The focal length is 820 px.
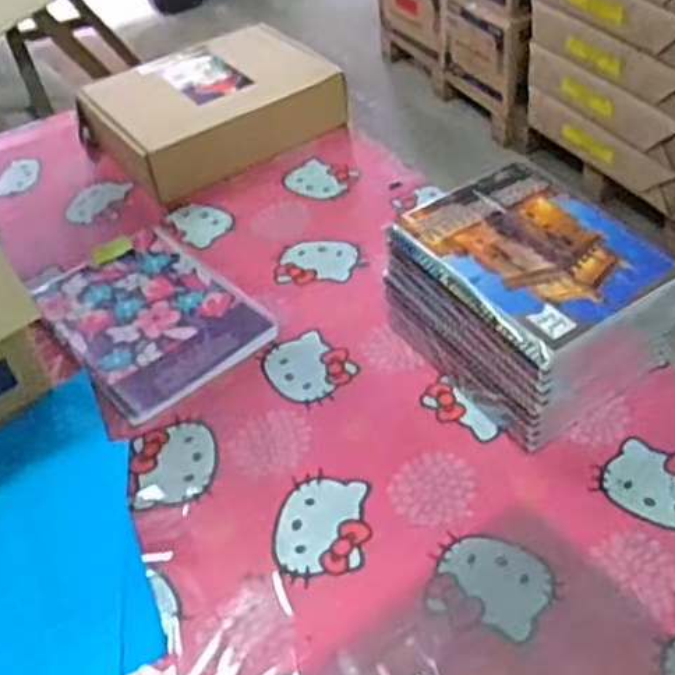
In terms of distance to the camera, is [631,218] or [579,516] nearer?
[579,516]

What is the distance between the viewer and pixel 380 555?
611 millimetres

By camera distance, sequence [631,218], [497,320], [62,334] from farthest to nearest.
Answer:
[631,218], [62,334], [497,320]

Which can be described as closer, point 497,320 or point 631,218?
point 497,320

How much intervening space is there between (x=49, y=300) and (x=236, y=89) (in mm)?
343

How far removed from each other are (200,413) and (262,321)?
109mm

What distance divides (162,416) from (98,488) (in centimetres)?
8.2

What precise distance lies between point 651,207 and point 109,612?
5.670ft

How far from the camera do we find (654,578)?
0.575m

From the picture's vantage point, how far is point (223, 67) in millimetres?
1012

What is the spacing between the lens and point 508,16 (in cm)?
216.6

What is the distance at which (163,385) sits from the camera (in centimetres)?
74.0

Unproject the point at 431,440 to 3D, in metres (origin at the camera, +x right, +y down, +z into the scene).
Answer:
(0.078, 0.082, 0.678)

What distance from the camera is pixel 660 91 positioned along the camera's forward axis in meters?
1.771

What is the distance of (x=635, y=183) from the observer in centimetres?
197.3

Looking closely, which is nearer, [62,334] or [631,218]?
[62,334]

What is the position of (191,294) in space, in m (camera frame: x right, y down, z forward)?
(-0.142, -0.044, 0.818)

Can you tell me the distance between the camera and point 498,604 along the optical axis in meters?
0.576

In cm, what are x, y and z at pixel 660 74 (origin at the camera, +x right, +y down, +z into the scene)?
(72.0, -58.5, 174.7)

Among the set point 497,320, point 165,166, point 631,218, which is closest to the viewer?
point 497,320

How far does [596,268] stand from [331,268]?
0.985 feet

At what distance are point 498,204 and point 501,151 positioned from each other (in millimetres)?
1828

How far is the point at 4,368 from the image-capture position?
27.57 inches
